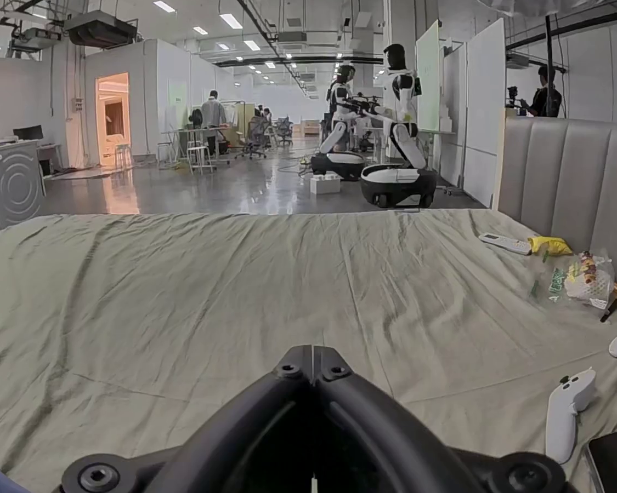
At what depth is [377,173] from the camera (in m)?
2.83

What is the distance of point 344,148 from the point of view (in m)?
4.20

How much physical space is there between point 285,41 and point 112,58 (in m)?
4.33

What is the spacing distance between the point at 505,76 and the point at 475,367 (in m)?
2.59

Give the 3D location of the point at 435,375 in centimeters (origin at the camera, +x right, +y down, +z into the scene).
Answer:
(16.3, 17.1, 36.4)

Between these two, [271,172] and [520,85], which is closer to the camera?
[271,172]

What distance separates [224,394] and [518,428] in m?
0.35

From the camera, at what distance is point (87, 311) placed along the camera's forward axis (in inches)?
18.64

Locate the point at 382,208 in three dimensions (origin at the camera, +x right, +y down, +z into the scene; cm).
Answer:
(68.9, -34.4, 282.5)

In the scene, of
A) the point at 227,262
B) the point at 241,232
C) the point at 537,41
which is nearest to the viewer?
the point at 227,262

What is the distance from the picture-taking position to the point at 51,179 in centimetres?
526.9

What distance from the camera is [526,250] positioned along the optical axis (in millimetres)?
662

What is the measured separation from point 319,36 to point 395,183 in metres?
6.11

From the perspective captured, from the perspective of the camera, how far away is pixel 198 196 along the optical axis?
3.66 metres

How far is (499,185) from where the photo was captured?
3.218 ft

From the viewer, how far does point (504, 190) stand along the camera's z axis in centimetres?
94.4

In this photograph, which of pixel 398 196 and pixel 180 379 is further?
pixel 398 196

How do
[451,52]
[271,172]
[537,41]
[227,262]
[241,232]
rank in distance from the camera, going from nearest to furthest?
[227,262] < [241,232] < [451,52] < [271,172] < [537,41]

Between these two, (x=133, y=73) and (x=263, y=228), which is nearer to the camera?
(x=263, y=228)

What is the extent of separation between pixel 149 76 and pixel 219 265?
7283 mm

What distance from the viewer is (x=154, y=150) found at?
6.37m

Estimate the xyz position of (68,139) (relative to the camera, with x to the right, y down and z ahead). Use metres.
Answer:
(-5.621, -2.343, 5.556)

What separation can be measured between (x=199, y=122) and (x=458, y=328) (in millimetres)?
6207
